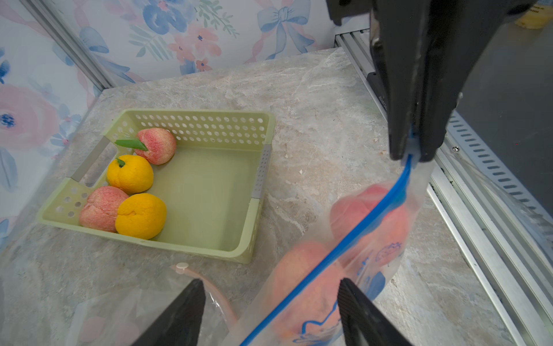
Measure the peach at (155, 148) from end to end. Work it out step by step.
Physical span ~ 6.3 cm
Opposite edges: (153, 164), (158, 128)
Span in pixels = sqrt((158 - 153)**2 + (164 - 128)**2) = 36 px
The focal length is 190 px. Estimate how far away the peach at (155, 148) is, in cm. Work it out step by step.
Depth = focal length * physical span / span in pixels = 190 * 6.3 / 36 = 33.2 cm
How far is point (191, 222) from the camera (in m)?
0.31
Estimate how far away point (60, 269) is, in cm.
30.1
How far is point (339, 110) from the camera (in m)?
0.41
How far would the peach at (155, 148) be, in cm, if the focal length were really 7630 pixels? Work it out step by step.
Depth = focal length * physical span / span in pixels = 7630 * 6.3 / 36 = 1335.2 cm
